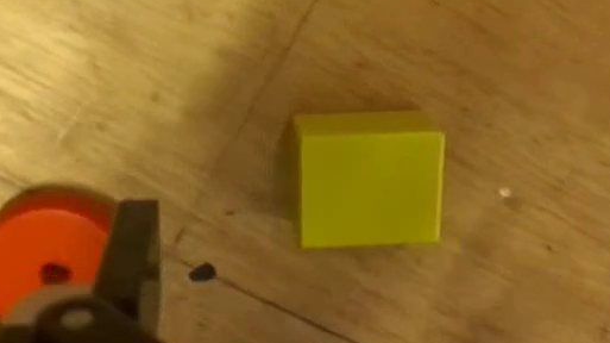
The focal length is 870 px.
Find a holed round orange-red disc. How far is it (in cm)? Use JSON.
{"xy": [51, 228], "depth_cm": 19.4}
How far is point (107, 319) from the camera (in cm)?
11.5
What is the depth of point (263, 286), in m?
0.21
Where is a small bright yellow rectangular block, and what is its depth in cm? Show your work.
Pixel: (368, 156)
Edges: (296, 181), (442, 176)
Size in pixels = √((442 − 296)² + (181 − 176)²) = 146 px
Physical size ≈ 3.1 cm
Distance from the camera = focal length × physical size / size in pixels = 870 × 3.1 / 146 = 18.5 cm
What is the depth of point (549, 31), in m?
0.19
